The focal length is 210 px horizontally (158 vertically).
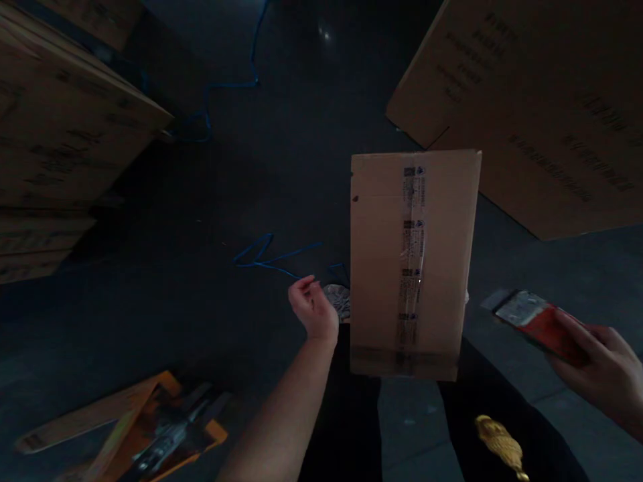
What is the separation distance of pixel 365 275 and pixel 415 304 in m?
0.134

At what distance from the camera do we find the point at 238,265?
110.0cm

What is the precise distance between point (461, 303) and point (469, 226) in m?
0.209

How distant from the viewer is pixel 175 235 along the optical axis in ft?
4.263

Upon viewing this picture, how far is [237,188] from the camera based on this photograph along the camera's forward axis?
4.058 ft

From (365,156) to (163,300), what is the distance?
1513 mm

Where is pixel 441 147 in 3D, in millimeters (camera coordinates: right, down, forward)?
(417, -432, 680)

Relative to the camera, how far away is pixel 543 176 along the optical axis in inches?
21.20

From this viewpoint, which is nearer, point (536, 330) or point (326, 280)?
point (536, 330)

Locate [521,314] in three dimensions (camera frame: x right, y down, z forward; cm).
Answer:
(28.2, 13.9, 25.1)

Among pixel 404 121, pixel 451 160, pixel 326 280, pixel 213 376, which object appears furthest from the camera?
pixel 213 376

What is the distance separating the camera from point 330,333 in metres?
0.352

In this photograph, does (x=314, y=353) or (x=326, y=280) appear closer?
(x=314, y=353)

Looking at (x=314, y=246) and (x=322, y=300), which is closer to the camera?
(x=322, y=300)

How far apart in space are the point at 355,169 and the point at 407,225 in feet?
0.578

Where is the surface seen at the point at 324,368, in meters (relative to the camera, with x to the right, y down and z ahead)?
(0.006, 0.280, 0.337)

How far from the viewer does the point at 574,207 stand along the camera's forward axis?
544mm

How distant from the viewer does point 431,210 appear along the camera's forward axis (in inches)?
14.67

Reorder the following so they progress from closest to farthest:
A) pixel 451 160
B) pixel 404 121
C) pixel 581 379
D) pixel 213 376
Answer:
pixel 581 379
pixel 451 160
pixel 404 121
pixel 213 376

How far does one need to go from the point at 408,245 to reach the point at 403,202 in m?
0.110

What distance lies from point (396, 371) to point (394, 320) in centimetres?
16.6

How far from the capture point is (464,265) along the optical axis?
37.3 centimetres

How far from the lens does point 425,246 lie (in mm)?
383
